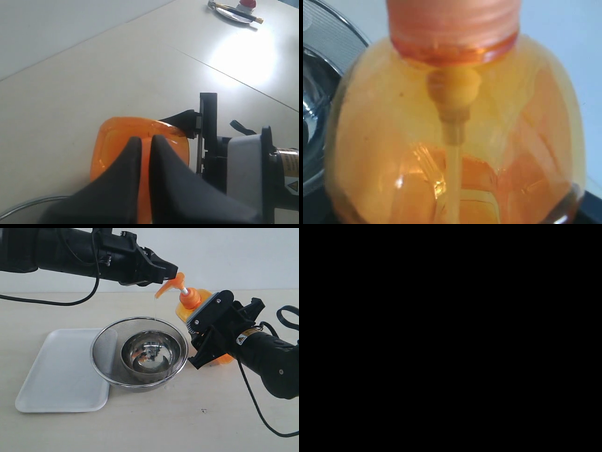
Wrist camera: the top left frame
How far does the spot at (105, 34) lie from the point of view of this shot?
about 0.693 metres
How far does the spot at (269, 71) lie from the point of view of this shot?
about 0.734 metres
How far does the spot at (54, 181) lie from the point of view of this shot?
about 0.358 metres
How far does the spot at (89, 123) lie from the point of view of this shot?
about 0.447 metres
